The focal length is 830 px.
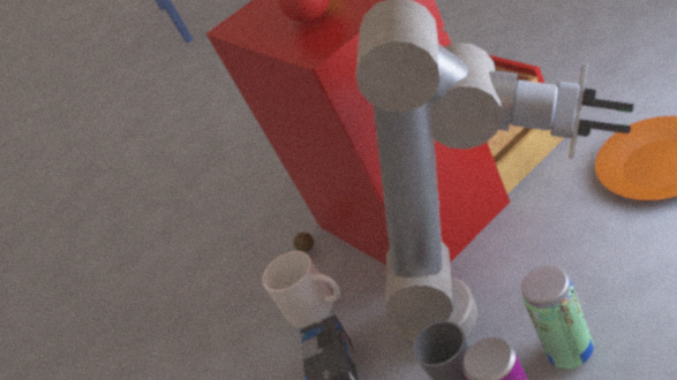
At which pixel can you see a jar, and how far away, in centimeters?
(557, 317), 109.4 centimeters

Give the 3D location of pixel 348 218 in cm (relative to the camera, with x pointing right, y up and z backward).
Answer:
(1.9, -5.0, -146.2)

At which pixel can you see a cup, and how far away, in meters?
[441,349], 1.209 meters

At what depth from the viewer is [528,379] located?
3.887 ft

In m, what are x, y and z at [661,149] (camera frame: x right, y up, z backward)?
(0.563, 0.071, -1.406)

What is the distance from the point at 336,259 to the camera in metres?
1.552

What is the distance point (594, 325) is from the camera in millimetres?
1204

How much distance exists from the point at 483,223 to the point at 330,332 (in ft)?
1.110

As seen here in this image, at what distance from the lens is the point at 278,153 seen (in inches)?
59.84

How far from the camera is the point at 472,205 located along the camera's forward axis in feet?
4.634

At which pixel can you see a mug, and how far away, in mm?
(303, 295), 1410 mm

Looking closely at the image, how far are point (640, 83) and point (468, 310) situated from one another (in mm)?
619

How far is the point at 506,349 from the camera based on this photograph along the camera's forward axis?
1.101 m

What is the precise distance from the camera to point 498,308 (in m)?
1.304

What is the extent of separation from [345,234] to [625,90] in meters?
0.612

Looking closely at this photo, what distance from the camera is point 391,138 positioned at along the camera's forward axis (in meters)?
1.064
